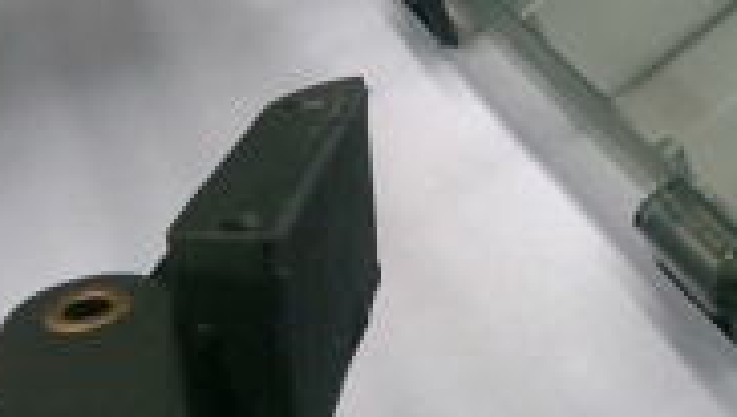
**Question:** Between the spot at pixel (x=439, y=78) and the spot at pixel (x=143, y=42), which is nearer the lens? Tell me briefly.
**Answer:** The spot at pixel (x=439, y=78), I think.

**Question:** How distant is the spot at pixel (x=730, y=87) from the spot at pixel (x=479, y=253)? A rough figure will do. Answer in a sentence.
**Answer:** That's roughly 0.07 meters.

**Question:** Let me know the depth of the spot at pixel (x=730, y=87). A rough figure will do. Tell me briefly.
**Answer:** About 0.19 meters.

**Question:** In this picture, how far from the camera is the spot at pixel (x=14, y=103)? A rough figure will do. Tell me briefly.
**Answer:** Estimated at 0.33 meters.

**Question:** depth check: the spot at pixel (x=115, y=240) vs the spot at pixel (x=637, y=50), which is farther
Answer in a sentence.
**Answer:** The spot at pixel (x=115, y=240) is more distant.

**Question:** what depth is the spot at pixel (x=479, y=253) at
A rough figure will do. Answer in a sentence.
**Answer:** I'd say 0.21 meters.

